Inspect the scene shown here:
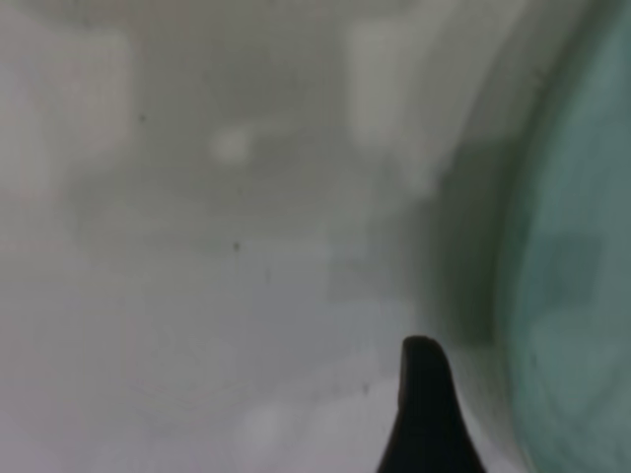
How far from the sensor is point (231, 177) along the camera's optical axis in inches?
5.89

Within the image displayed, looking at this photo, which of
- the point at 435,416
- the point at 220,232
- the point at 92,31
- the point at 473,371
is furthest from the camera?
the point at 473,371

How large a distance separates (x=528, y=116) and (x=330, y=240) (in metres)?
0.060

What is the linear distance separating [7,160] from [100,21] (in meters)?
0.038

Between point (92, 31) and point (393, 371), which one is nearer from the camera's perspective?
point (393, 371)

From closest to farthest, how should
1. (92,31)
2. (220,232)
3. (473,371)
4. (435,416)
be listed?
(435,416)
(92,31)
(220,232)
(473,371)

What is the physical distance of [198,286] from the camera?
0.157 m

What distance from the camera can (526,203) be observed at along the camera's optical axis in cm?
16.1

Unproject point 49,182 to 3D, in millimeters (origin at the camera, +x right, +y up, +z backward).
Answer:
(-63, 14, -141)

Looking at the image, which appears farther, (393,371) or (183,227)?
(183,227)

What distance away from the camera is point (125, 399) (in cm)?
16.3

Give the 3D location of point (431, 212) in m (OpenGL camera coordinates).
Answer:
(0.030, 0.009, -0.164)

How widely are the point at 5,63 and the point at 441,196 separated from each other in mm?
108

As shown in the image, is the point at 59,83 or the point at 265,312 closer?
the point at 59,83

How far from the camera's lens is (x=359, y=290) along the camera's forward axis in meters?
0.168

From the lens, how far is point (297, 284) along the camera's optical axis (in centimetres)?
16.3

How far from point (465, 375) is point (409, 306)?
0.031m

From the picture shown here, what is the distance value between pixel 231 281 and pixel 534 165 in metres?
0.085

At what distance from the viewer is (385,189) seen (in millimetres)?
159

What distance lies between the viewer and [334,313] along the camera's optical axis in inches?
6.62

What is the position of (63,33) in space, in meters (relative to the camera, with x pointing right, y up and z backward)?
(-0.056, 0.046, -0.132)

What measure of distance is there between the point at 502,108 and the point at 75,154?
0.344 feet

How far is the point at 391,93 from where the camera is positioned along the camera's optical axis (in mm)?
151
